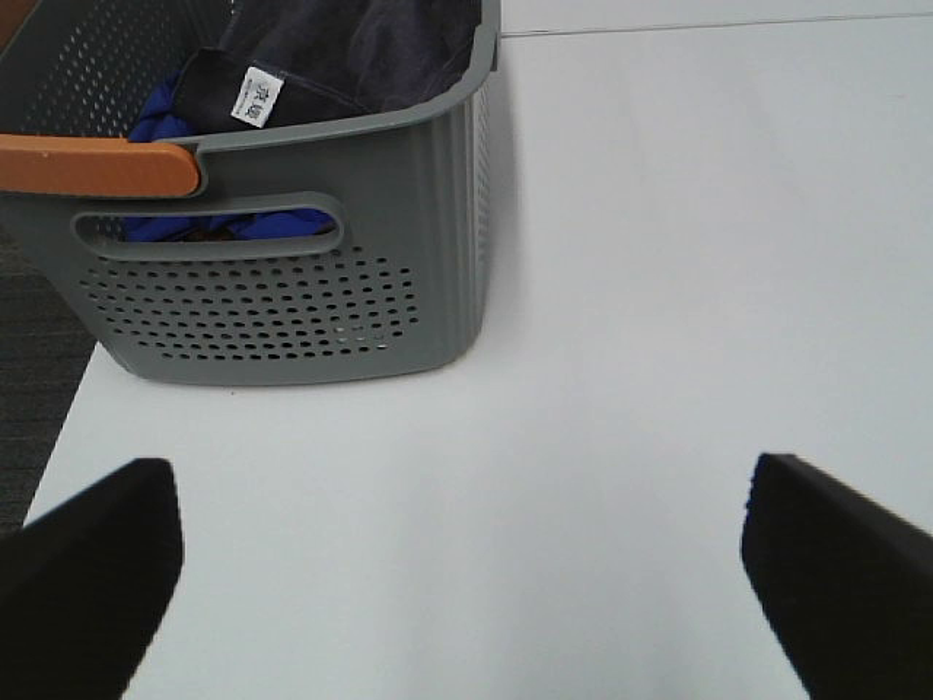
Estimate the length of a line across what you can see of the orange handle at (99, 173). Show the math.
Physical span ≈ 2.5 cm
Endpoints: (99, 195), (101, 137)
Span in the image = √((101 - 99)² + (195 - 137)²) = 58 px
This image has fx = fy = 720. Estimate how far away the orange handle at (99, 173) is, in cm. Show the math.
Depth = focal length · physical span / span in the image = 720 · 2.5 / 58 = 31.0 cm
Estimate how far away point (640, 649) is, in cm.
33.5
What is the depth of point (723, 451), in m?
0.396
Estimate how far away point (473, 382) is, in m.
0.435
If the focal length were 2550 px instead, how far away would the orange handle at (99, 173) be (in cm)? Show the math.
Depth = focal length · physical span / span in the image = 2550 · 2.5 / 58 = 109.9 cm
